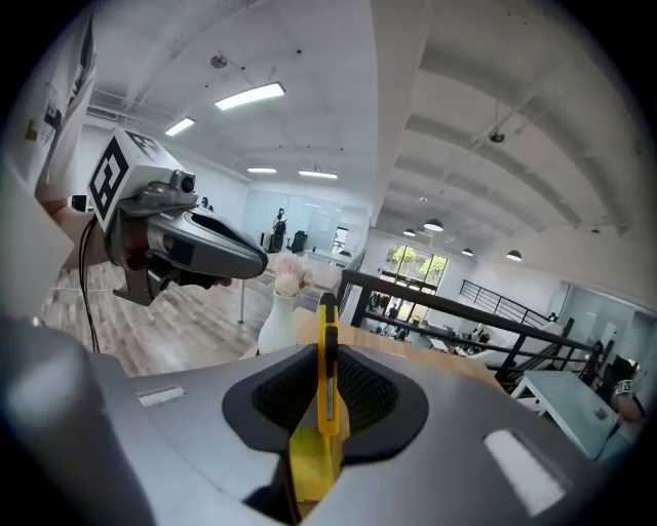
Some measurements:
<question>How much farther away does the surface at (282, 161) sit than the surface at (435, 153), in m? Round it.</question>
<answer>about 2.5 m</answer>
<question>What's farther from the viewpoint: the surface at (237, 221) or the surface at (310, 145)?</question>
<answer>the surface at (237, 221)</answer>
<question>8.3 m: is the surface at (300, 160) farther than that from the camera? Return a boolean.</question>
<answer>false</answer>
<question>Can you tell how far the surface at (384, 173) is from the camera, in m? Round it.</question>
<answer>about 1.8 m</answer>
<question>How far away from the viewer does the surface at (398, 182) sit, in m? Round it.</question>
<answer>about 4.4 m</answer>
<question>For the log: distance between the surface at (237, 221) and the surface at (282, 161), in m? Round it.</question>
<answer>about 3.0 m</answer>
